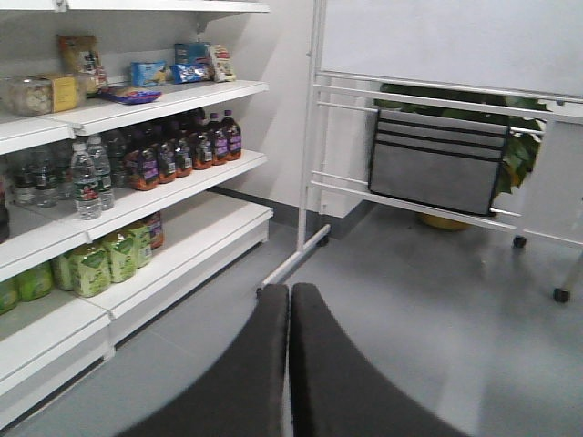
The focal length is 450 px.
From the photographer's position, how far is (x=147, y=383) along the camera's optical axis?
1314 millimetres

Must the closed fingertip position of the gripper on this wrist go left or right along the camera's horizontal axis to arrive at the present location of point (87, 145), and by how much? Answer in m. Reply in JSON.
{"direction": "left", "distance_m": 0.565}

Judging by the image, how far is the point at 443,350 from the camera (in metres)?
1.491

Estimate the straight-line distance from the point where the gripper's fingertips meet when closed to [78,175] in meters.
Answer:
1.296

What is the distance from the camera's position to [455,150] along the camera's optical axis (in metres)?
1.419

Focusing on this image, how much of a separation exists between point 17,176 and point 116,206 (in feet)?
0.953

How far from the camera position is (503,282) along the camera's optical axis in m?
1.886

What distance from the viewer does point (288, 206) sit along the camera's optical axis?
7.403ft

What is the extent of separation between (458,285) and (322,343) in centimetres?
191.5

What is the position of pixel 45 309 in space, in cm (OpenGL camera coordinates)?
(-71.4, -30.9, -133.0)

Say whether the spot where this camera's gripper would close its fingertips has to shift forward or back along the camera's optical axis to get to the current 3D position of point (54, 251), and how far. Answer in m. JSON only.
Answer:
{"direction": "forward", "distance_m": 1.071}

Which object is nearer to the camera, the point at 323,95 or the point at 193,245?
the point at 193,245

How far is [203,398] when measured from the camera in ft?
0.223

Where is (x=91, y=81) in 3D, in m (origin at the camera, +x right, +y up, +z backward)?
(-0.633, 0.394, -1.454)

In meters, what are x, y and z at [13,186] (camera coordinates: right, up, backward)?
(-0.833, 0.055, -1.373)

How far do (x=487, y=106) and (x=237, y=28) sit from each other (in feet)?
3.943

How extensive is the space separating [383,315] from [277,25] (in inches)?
50.60

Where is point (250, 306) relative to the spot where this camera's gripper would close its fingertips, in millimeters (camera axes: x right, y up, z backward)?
(-146, -348, -1547)

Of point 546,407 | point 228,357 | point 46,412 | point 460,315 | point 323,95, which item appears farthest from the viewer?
point 323,95

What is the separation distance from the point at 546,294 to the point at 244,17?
172.4 cm

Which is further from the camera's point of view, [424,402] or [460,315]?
[460,315]

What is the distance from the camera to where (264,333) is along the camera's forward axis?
0.089 m

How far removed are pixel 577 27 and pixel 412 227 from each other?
130.0 cm

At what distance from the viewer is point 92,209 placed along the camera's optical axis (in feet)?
4.320

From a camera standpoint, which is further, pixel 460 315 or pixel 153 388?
pixel 460 315

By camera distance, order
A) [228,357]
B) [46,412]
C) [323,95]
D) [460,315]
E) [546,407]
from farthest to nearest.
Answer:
[323,95]
[460,315]
[546,407]
[46,412]
[228,357]

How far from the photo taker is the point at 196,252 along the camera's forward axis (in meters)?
1.678
